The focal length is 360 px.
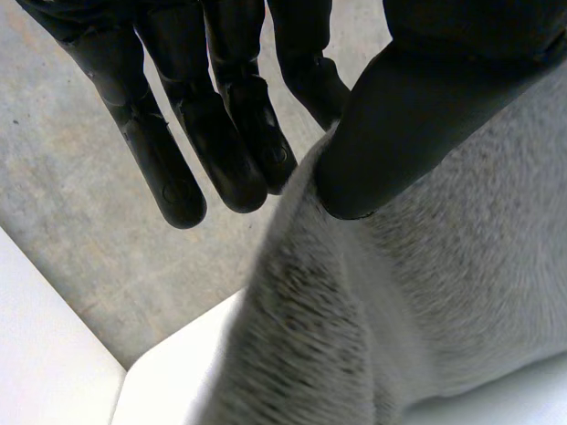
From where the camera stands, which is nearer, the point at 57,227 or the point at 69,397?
the point at 69,397

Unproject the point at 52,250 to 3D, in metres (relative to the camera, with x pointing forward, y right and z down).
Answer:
(0.640, -0.415, 0.068)

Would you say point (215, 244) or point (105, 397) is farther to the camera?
point (215, 244)

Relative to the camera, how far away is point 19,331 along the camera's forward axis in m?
0.506

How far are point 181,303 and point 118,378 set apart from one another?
17.1 cm

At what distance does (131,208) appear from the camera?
660 millimetres

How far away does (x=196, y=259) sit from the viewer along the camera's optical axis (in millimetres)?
706

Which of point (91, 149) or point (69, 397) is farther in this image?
point (91, 149)

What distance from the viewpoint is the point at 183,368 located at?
575mm

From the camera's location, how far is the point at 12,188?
0.609 metres

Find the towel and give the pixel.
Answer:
(404, 305)

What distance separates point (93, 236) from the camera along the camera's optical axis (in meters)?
0.653

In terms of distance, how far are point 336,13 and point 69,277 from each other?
70.7 centimetres

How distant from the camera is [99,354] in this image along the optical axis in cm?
65.0

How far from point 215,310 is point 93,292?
229mm

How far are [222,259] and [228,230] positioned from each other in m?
0.061

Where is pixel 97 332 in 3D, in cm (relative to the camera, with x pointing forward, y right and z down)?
(68.2, -35.7, 23.0)

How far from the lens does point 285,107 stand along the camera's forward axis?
27.50 inches
